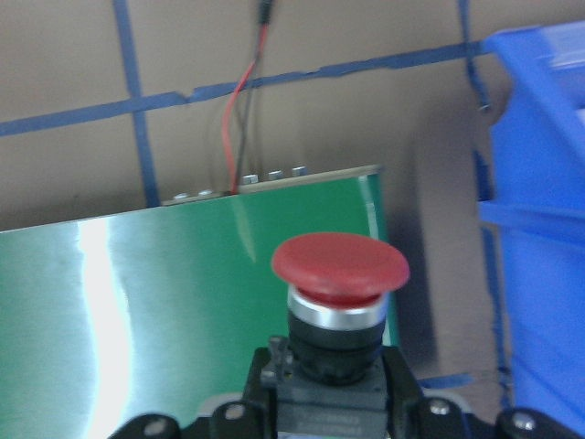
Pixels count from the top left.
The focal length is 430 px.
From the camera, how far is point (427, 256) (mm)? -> It's roughly 314 millimeters from the lens.
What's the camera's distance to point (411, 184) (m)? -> Estimated at 0.31 meters.
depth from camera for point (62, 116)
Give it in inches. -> Around 12 inches.
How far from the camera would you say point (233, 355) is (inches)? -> About 10 inches from the camera.
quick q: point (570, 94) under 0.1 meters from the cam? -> No.
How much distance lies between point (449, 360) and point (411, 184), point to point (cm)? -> It's about 14 centimeters.
